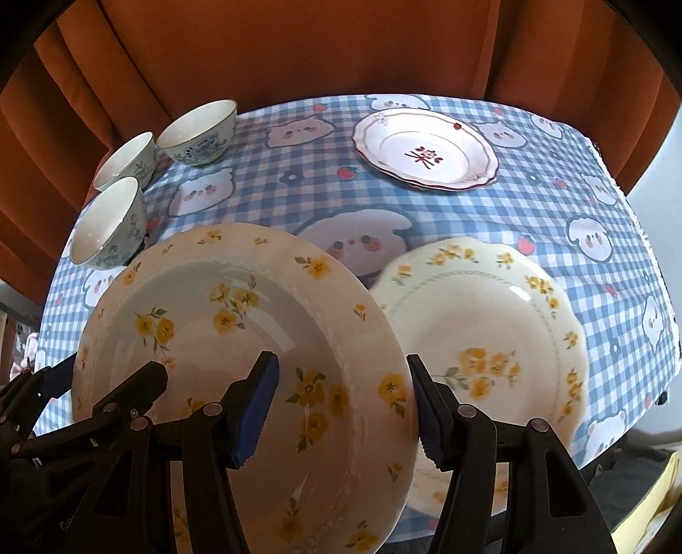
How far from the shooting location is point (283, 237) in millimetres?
123

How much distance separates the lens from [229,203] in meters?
0.278

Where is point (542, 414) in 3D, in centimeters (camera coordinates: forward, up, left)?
(14.9, -10.0, -16.6)

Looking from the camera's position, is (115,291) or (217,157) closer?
(115,291)

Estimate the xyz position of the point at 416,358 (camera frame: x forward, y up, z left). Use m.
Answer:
(0.103, -0.027, -0.032)

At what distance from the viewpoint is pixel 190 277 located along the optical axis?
0.126 metres

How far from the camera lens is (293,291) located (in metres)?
0.110

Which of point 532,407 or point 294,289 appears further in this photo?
point 532,407

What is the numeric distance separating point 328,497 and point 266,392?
0.050 metres

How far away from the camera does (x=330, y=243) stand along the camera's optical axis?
0.243 metres

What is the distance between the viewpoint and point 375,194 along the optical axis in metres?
0.266

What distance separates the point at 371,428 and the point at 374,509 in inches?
1.30

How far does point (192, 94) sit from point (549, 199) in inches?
23.51

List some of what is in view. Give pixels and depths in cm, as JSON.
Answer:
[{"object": "table", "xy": [299, 200], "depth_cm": 26.9}, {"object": "deep yellow-flowered plate", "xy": [239, 341], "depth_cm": 13.0}]

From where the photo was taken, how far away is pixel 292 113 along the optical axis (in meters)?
0.362

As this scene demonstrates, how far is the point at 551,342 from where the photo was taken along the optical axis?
166mm

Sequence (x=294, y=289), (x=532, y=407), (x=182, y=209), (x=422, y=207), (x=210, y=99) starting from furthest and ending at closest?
1. (x=210, y=99)
2. (x=182, y=209)
3. (x=422, y=207)
4. (x=532, y=407)
5. (x=294, y=289)

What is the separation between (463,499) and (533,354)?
0.186 m
